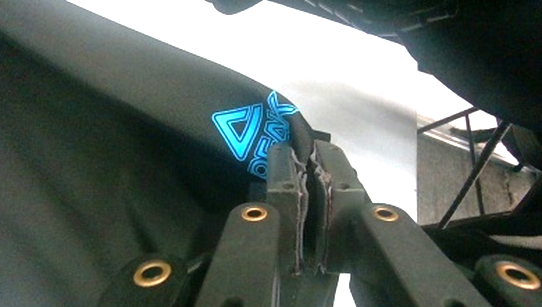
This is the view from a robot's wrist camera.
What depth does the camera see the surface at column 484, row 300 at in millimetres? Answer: 48 millimetres
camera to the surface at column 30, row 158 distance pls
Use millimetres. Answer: 195 millimetres
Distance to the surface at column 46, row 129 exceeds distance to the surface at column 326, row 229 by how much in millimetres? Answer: 125 millimetres
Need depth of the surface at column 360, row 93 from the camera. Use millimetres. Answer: 298 millimetres
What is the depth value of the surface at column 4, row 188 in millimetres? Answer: 183 millimetres
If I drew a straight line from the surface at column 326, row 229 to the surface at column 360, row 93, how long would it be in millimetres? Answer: 243 millimetres
